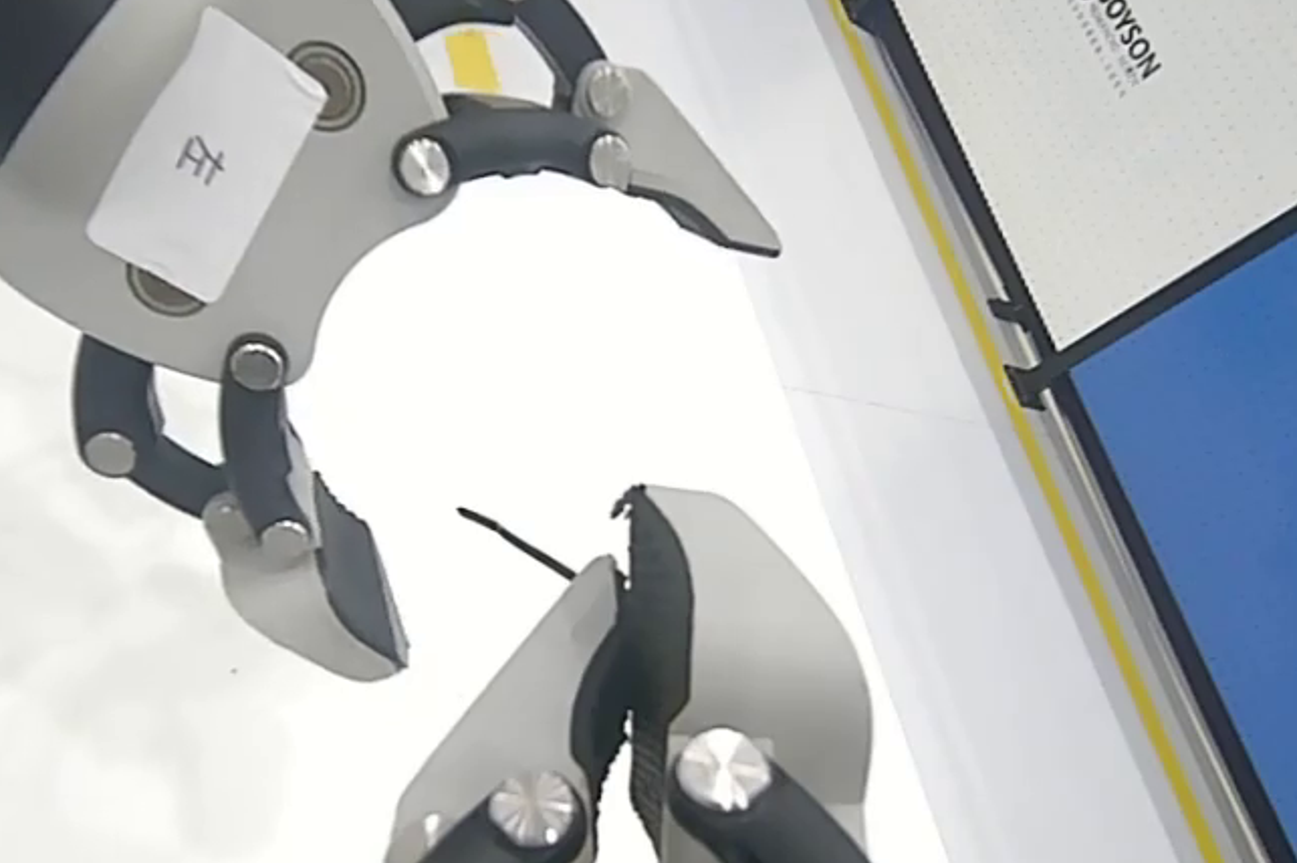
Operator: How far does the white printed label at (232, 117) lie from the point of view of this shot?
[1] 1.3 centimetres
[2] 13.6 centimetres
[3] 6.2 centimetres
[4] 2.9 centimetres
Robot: [2]
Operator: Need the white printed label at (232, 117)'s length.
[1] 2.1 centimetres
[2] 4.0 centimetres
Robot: [2]
